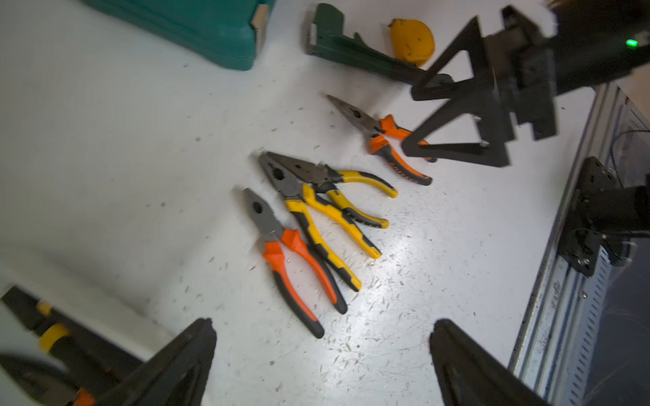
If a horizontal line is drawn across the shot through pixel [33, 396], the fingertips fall above it.
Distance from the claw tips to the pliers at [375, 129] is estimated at 0.237 m.
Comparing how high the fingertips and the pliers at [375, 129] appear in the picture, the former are lower.
